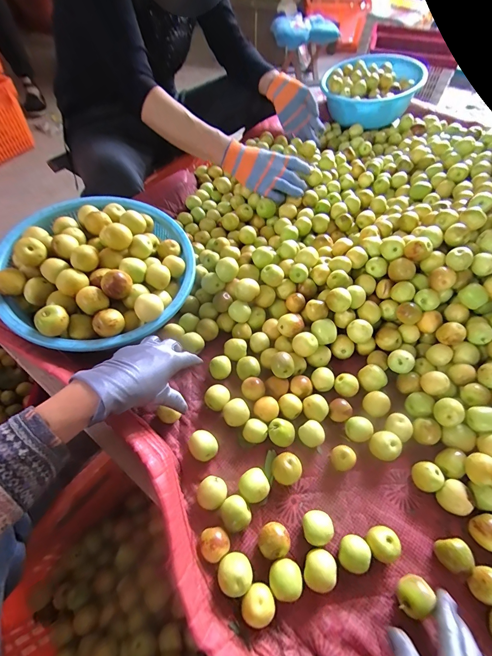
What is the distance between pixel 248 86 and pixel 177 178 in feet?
1.368

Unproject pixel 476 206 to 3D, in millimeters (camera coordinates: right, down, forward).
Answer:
(344, -182, 461)

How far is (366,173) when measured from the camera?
0.685m

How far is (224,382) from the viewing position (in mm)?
453

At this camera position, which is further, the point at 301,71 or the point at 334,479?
the point at 301,71

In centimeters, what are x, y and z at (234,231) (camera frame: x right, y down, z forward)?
(-2.3, -19.1, 61.3)

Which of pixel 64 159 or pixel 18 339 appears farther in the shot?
pixel 64 159

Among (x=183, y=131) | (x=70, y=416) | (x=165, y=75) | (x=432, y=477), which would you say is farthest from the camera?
(x=165, y=75)

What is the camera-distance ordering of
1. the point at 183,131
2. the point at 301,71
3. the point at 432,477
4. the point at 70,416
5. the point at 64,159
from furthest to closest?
the point at 301,71
the point at 64,159
the point at 183,131
the point at 432,477
the point at 70,416

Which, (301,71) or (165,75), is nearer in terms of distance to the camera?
(165,75)

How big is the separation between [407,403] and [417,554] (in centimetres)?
17.4

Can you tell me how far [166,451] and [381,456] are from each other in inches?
10.32

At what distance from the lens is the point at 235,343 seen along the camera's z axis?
1.498 ft

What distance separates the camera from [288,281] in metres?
0.499

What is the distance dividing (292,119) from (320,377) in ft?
2.243

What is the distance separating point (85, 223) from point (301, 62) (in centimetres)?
237.6

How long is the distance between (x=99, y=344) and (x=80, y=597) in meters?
0.397

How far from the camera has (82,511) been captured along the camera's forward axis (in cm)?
49.3

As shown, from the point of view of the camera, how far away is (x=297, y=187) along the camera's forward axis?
0.614 m

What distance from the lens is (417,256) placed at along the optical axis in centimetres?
45.9

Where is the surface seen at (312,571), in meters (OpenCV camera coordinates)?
(0.067, 0.247, 0.312)

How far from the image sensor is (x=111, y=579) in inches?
19.60

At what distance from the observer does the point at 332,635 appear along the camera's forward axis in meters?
0.300
